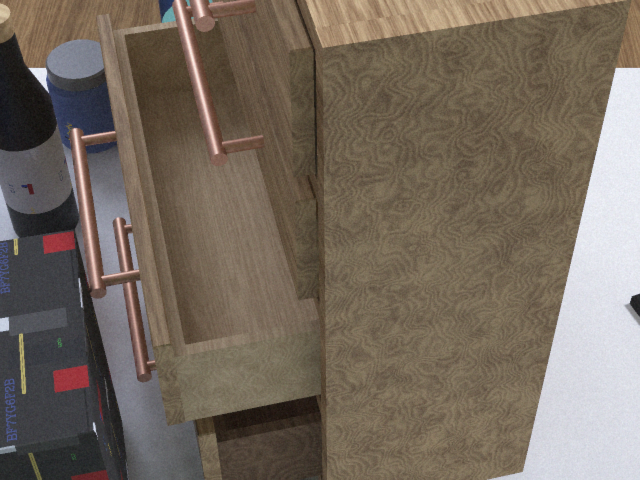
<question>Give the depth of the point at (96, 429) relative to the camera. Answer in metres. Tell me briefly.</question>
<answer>Maybe 0.655 m.</answer>
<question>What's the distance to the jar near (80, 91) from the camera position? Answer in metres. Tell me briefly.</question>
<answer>It's 1.061 m away.</answer>
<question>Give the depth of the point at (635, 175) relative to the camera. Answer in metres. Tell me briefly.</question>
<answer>Estimated at 1.093 m.</answer>
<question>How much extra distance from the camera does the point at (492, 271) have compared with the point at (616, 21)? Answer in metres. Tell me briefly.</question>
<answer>0.124 m more distance.</answer>
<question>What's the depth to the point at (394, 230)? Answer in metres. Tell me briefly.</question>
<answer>It's about 0.641 m away.</answer>
